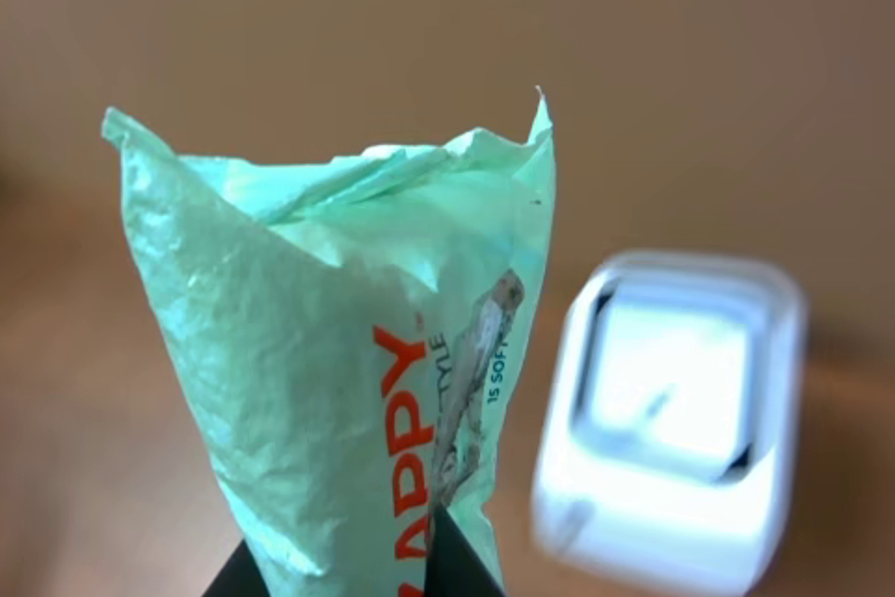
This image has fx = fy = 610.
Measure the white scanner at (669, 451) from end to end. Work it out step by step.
Actual span ≈ 17.3 cm
Opposite edges: (643, 585), (709, 255)
Span in pixels = sqrt((709 - 643)^2 + (585 - 255)^2) = 337 px
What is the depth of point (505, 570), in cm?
30.1
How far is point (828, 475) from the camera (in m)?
0.288
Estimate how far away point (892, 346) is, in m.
0.306
